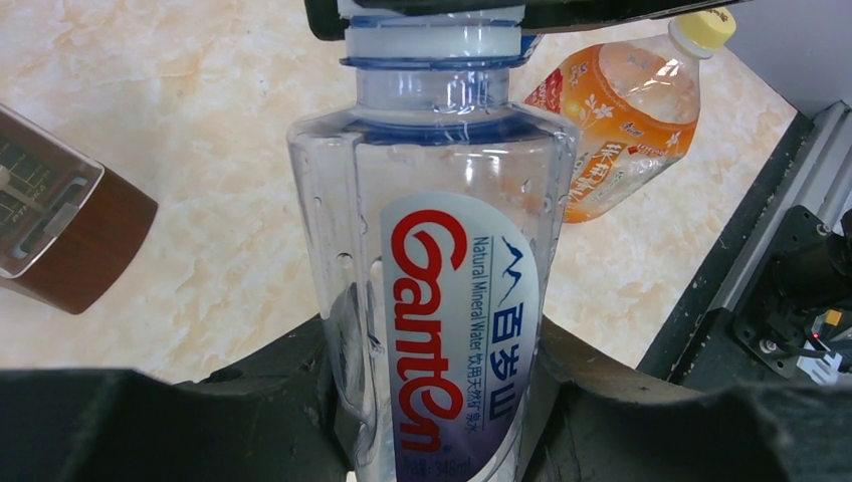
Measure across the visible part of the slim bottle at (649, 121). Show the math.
True size ≈ 9.5 cm
Edges: (622, 41), (666, 168)
Size in pixels = √((666 - 622)² + (168 - 41)²) = 134 px
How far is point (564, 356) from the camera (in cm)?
8.6
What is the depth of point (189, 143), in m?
0.345
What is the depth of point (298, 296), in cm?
32.8
